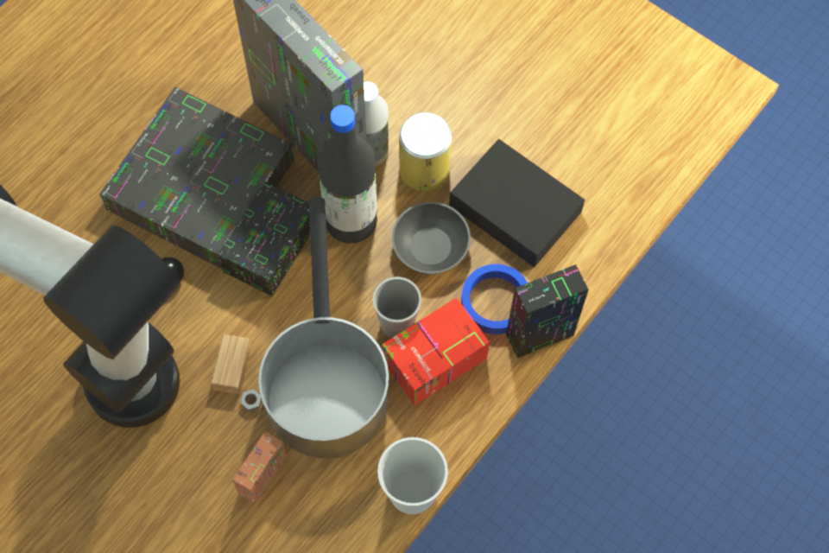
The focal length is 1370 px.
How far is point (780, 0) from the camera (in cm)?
314.4
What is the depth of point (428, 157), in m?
1.903
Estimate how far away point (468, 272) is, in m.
1.951
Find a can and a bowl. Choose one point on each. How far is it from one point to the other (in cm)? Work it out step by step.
Can: at (425, 151), depth ≈ 190.3 cm
Bowl: at (431, 238), depth ≈ 196.8 cm
Gap across the image ≈ 11.9 cm
Depth gap = 196.8 − 190.3 = 6.5 cm
Distance = √(gap across the image² + depth gap²) = √(11.9² + 6.5²) = 13.6 cm
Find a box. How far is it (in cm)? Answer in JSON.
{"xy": [546, 310], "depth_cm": 176.4}
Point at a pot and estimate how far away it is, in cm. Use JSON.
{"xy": [324, 371], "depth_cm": 188.7}
